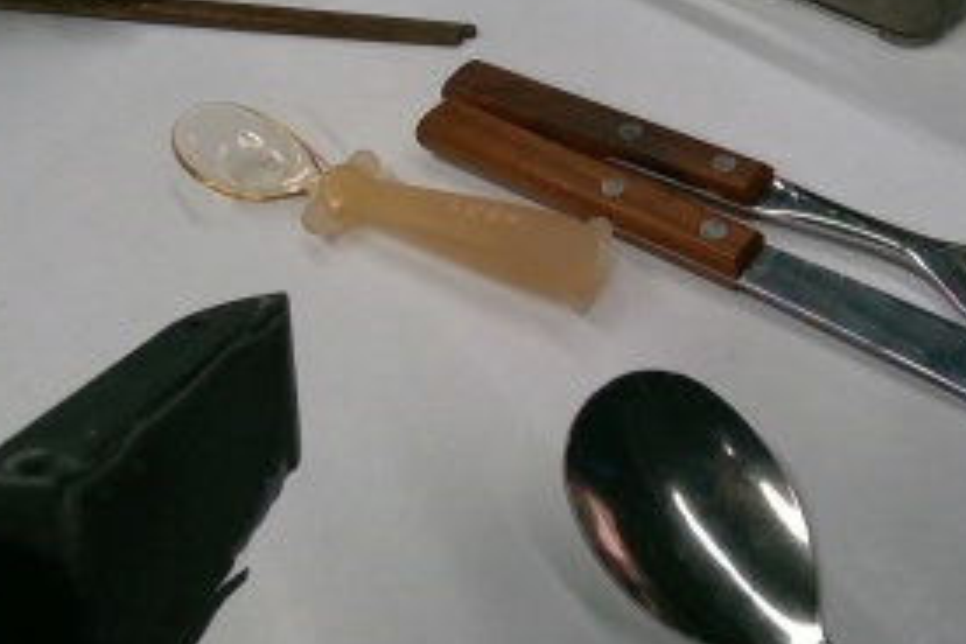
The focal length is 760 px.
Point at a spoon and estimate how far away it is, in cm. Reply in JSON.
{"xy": [687, 509], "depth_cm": 12.2}
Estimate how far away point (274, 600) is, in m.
0.135
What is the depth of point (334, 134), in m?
0.223
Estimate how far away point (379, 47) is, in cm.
25.1
